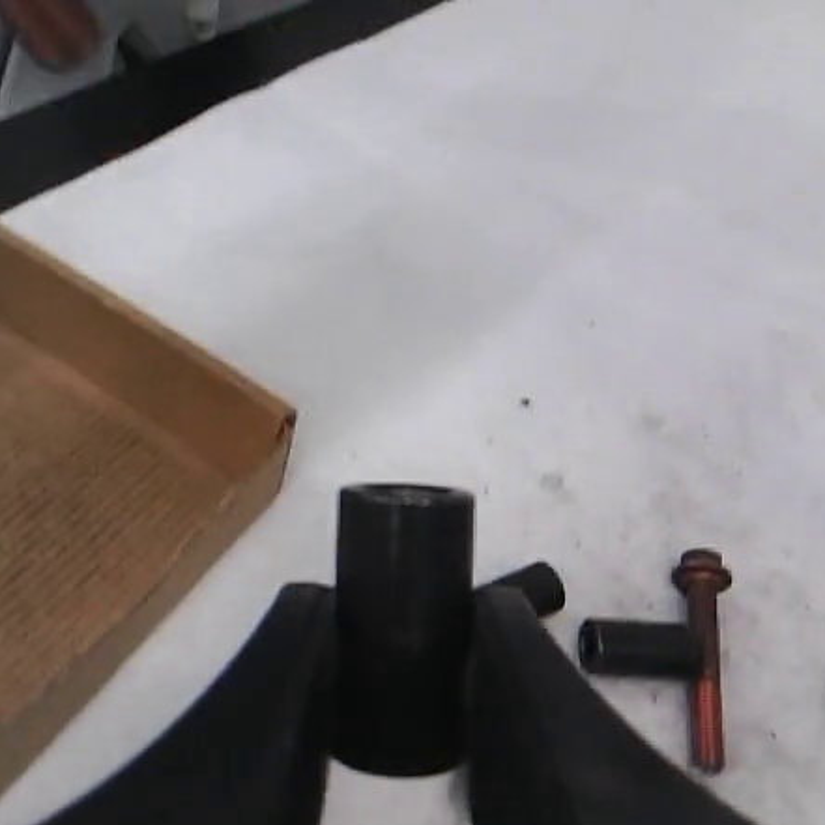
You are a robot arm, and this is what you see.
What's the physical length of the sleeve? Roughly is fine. Around 33 mm
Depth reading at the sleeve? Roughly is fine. Around 104 mm
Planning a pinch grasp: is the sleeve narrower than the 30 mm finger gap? Yes
